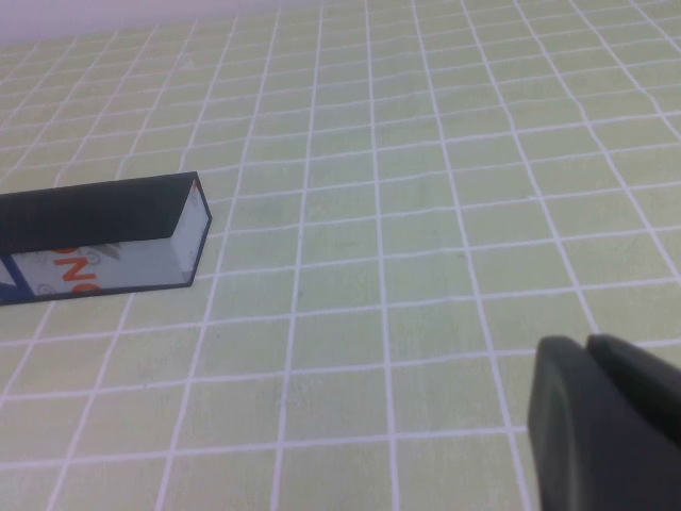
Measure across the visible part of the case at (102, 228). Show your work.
Actual span ≈ 7.0 cm
Endpoints: (98, 183), (109, 294)
Apparent span = sqrt((109 - 98)^2 + (294 - 183)^2) = 112 px
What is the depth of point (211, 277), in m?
0.376
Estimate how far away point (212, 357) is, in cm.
33.0
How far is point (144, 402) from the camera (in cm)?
31.5
